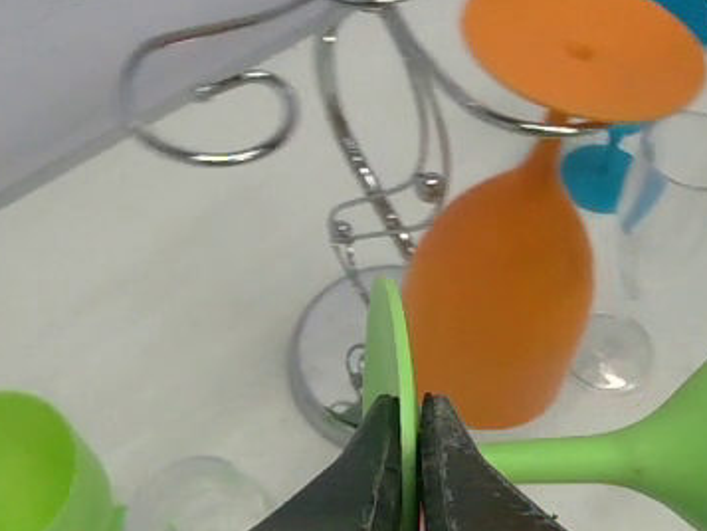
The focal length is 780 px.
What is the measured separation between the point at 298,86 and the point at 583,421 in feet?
1.30

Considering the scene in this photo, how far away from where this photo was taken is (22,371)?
0.57m

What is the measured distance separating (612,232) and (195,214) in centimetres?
33.5

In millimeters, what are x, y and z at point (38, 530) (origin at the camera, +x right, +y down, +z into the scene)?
(-173, 146, 432)

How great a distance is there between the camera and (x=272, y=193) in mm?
650

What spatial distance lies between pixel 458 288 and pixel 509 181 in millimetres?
44

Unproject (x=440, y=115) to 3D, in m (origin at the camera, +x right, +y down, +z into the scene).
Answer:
(0.072, -0.121, 0.640)

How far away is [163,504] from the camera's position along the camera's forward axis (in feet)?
1.06

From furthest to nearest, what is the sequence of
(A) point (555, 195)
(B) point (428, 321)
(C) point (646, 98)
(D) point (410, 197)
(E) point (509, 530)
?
1. (D) point (410, 197)
2. (B) point (428, 321)
3. (A) point (555, 195)
4. (C) point (646, 98)
5. (E) point (509, 530)

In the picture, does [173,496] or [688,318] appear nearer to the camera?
[173,496]

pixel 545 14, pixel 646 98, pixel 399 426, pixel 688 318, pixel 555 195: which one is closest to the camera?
pixel 399 426

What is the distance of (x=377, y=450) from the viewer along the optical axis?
109 millimetres

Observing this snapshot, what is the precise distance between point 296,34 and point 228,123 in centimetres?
13.8

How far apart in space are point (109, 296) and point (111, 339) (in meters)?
0.04

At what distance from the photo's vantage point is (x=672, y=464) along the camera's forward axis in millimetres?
148

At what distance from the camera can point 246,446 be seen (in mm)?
524

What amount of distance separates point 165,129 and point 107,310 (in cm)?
18.5

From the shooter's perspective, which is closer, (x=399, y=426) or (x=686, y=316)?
(x=399, y=426)

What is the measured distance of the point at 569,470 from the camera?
0.493 feet

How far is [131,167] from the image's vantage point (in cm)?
67.8

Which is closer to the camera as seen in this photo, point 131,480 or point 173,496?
point 173,496

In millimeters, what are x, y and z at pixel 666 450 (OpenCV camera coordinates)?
(63, 37, 149)

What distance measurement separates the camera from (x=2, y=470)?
1.335ft
